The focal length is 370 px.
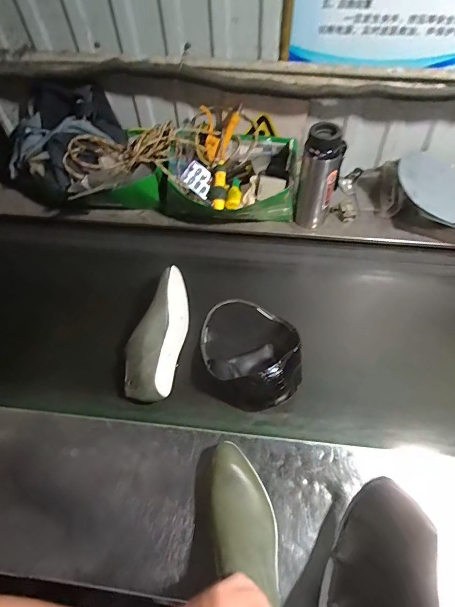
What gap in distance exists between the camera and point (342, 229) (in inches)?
36.25

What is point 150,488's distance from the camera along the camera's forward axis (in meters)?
0.56

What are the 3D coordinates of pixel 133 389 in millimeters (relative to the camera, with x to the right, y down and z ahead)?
(-164, 149, 647)

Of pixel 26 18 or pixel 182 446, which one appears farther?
pixel 26 18

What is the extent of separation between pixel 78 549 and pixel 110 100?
0.95 metres

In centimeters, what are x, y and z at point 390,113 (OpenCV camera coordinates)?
(37.3, -43.5, 84.9)

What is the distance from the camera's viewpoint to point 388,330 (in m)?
0.98

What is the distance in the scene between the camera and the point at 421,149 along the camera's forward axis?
921mm

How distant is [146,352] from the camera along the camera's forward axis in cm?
65.7

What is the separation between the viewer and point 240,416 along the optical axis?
25.31 inches

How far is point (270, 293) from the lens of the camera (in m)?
0.98

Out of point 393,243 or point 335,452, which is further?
point 393,243

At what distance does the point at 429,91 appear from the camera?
2.519 ft

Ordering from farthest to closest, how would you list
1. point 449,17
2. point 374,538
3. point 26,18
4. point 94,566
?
1. point 26,18
2. point 449,17
3. point 94,566
4. point 374,538

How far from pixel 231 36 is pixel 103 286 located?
81.3cm

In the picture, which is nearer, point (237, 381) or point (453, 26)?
point (237, 381)

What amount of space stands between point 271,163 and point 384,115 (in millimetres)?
274

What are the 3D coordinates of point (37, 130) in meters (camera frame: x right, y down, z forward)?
(-0.563, -0.511, 1.102)

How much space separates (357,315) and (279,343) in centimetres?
35.9

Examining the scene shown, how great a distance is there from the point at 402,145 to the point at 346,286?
0.37 metres

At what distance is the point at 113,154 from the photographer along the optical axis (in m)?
0.98

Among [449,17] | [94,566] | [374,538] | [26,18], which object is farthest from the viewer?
[26,18]

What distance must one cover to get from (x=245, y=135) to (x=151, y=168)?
26.2 cm
